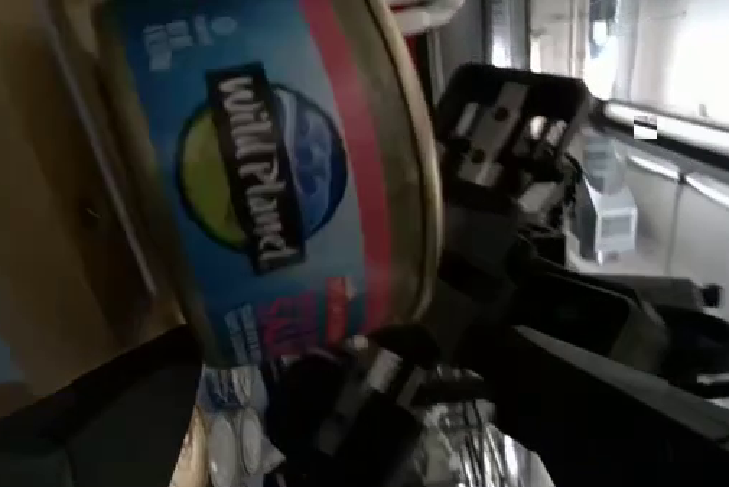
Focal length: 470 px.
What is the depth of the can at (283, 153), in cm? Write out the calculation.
Real size ~ 5.0 cm
Endpoints: (139, 195), (428, 113)
Size in pixels = sqrt((428 - 139)**2 + (195 - 113)**2) = 300 px
Distance = focal length * real size / size in pixels = 470 * 5.0 / 300 = 7.8 cm
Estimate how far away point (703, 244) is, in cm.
302.9
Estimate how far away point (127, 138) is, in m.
0.073
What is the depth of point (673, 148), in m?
2.064
